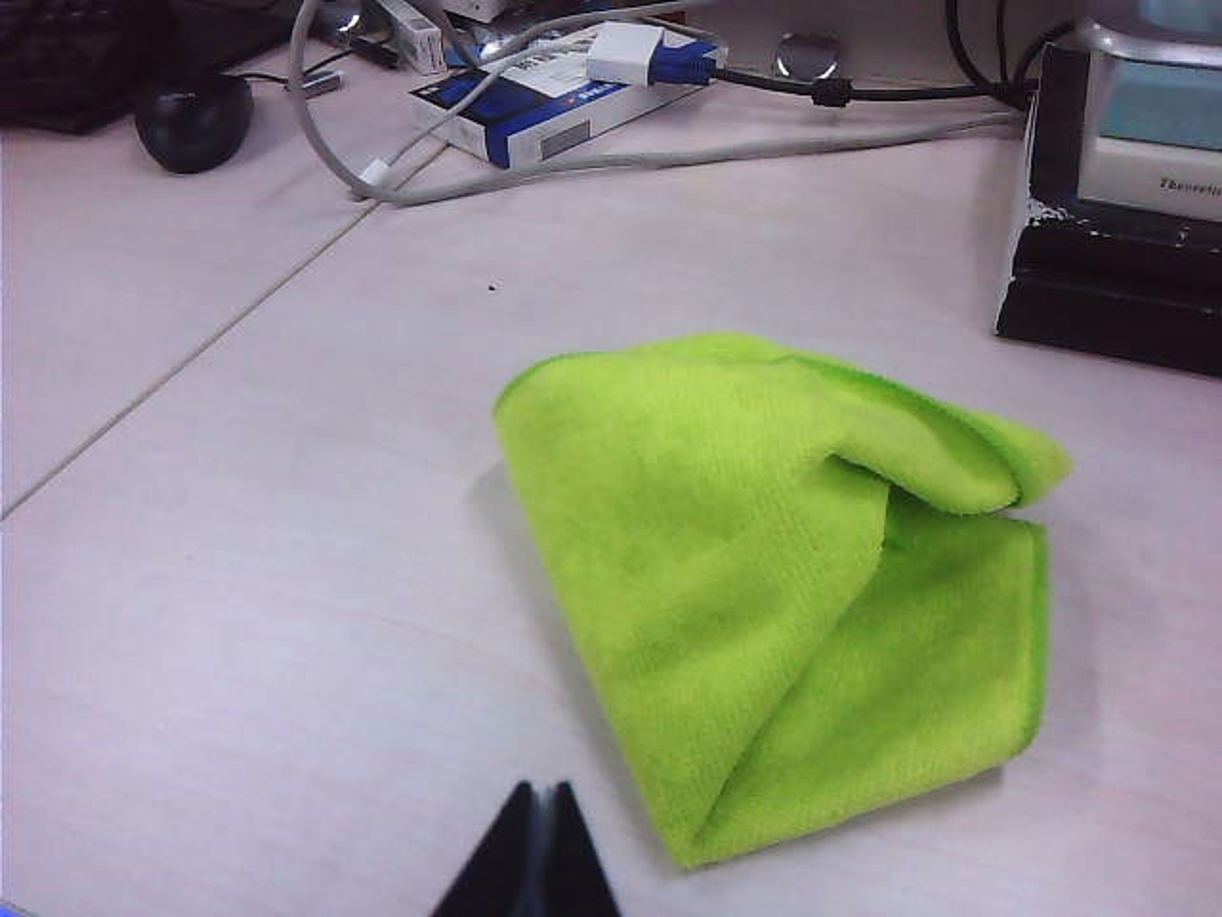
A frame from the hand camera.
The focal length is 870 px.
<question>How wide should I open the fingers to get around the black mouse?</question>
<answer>About 6 cm</answer>
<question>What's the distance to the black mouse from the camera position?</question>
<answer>About 50 cm</answer>
